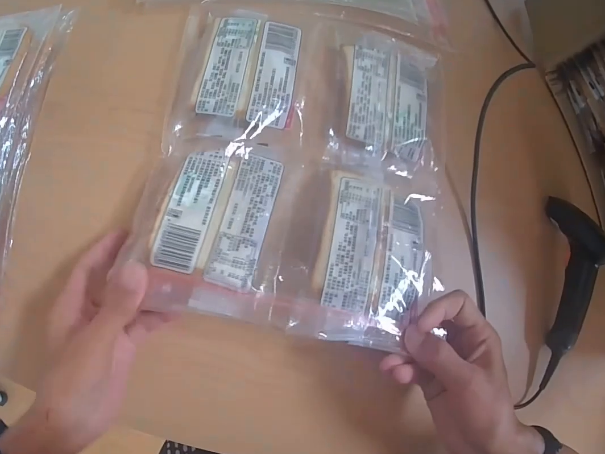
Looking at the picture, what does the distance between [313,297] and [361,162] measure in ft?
0.40

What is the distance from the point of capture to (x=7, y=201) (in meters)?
0.23

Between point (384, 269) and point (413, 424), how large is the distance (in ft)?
0.57

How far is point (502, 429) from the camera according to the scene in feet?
0.64

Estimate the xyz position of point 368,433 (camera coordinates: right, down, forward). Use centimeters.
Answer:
(7.2, 18.8, 28.4)

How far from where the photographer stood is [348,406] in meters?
0.28

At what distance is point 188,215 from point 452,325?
0.715 ft

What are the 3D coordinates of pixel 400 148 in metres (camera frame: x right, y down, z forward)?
(0.087, -0.069, 0.294)

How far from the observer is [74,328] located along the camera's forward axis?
0.635 ft

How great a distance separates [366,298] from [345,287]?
1.8 cm

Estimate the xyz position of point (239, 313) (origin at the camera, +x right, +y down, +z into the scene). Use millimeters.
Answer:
(-42, 58, 228)

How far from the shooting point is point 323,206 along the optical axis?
0.897ft

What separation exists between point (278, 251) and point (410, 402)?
0.20m

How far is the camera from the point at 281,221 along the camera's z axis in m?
0.26

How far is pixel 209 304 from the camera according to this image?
0.23 metres

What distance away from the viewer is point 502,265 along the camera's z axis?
0.31m

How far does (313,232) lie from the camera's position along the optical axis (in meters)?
0.26
